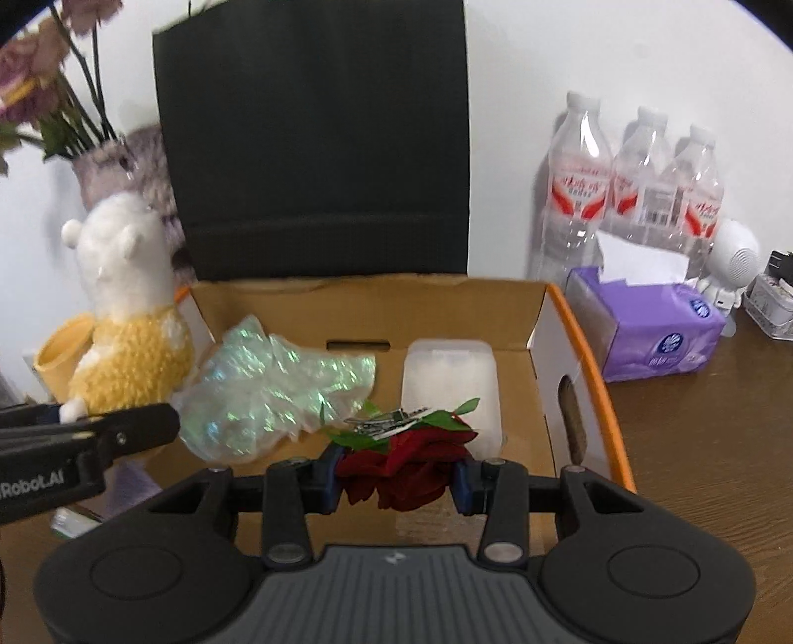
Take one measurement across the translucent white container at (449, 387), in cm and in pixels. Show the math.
Physical size ~ 6.3 cm
Opposite edges: (401, 398), (499, 399)
Size in the image = sqrt((499 - 401)**2 + (399 - 398)**2) = 98 px
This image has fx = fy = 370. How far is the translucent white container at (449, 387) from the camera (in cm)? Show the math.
Depth = focal length * physical size / size in the image = 370 * 6.3 / 98 = 23.8 cm
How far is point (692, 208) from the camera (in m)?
0.262
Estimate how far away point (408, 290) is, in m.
0.291
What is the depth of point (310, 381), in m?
0.246
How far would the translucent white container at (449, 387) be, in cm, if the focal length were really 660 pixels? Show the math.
Depth = focal length * physical size / size in the image = 660 * 6.3 / 98 = 42.4 cm
